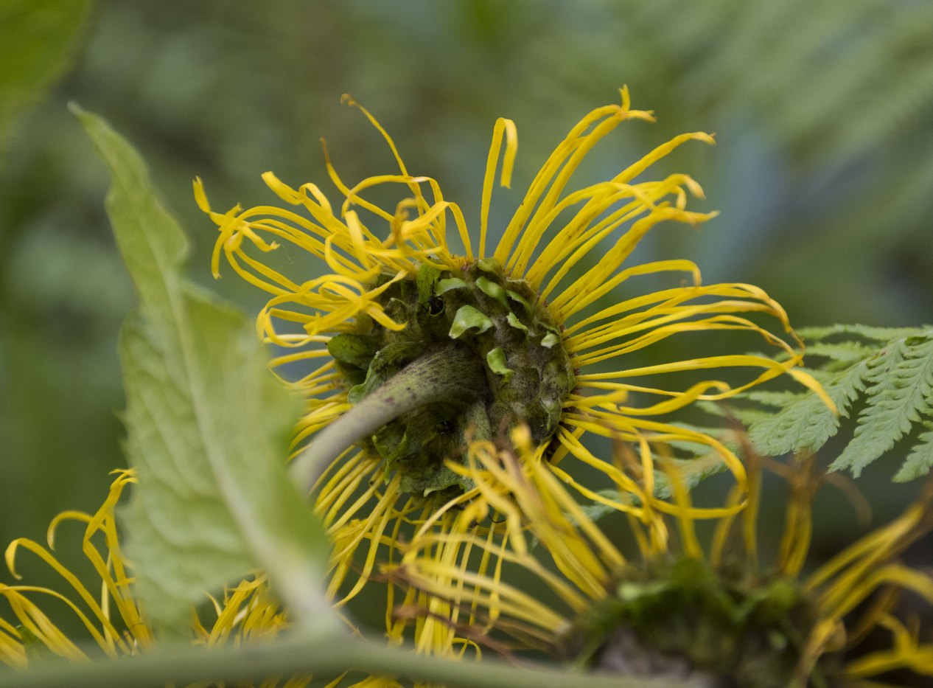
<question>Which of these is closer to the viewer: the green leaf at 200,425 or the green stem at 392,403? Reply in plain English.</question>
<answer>The green leaf is closer.</answer>
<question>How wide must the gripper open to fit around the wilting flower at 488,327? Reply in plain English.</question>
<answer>I'd put it at 2.6 in.</answer>
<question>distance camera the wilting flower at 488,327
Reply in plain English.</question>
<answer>Close to 7.6 in.</answer>
